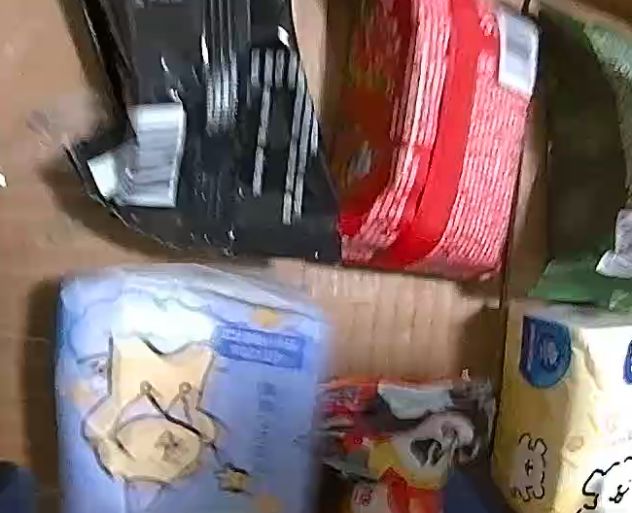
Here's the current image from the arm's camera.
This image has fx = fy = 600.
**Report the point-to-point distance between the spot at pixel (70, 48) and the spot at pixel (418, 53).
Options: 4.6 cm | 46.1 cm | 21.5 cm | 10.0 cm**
10.0 cm

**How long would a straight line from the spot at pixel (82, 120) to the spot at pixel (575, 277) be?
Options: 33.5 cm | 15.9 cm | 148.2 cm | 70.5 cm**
15.9 cm

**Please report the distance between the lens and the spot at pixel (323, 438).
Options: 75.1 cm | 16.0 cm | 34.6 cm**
16.0 cm

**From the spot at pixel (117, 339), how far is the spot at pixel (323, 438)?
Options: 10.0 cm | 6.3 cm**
6.3 cm

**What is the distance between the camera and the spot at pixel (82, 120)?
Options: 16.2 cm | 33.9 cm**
16.2 cm

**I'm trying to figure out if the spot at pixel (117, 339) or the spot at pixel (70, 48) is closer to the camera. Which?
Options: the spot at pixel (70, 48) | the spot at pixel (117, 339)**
the spot at pixel (117, 339)

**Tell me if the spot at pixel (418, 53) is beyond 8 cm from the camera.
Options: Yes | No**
Yes

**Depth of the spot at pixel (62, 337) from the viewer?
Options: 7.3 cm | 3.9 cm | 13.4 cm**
13.4 cm

